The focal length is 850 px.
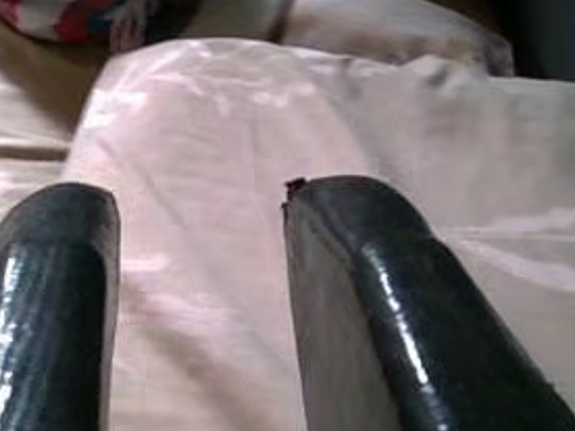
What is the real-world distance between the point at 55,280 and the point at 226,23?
672mm

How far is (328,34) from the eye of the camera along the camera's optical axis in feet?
2.360

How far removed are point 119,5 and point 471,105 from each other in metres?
0.311

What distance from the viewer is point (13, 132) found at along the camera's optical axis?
2.076 feet

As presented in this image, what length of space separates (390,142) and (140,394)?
0.226 metres

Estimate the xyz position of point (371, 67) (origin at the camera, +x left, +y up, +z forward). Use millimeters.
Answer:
(-54, 99, 557)

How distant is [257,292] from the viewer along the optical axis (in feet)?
1.280

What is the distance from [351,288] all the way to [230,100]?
457mm

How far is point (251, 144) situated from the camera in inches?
19.21

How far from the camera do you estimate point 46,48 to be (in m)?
0.703

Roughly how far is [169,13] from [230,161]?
0.293 metres

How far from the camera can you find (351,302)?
77 millimetres

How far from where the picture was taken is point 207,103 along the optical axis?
1.710ft

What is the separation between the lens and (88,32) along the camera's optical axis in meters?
0.684

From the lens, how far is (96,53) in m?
0.703

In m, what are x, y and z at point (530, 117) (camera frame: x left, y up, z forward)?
(-0.145, 0.060, 0.520)

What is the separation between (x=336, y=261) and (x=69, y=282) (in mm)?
27

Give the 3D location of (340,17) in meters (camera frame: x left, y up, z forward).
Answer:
(-0.045, 0.174, 0.731)
